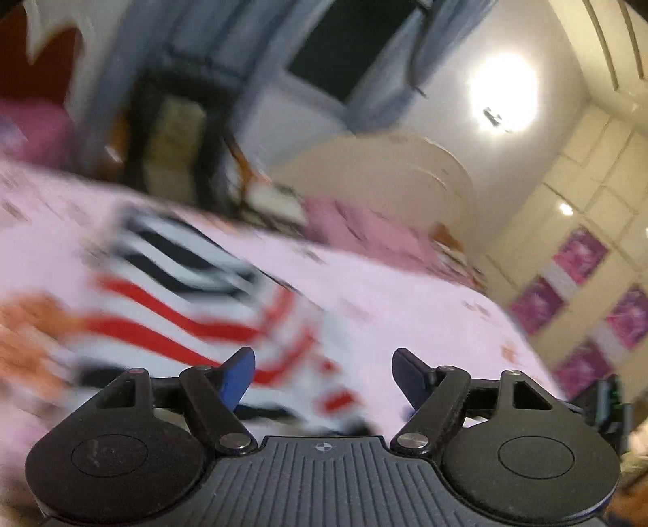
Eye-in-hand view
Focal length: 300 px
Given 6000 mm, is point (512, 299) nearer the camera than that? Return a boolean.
true
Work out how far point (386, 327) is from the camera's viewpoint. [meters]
0.455 m
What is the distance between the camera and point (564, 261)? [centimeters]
212.3 cm
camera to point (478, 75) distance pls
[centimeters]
148.7 cm
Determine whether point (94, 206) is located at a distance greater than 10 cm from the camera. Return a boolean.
true
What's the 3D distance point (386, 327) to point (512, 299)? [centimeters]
266.3 cm
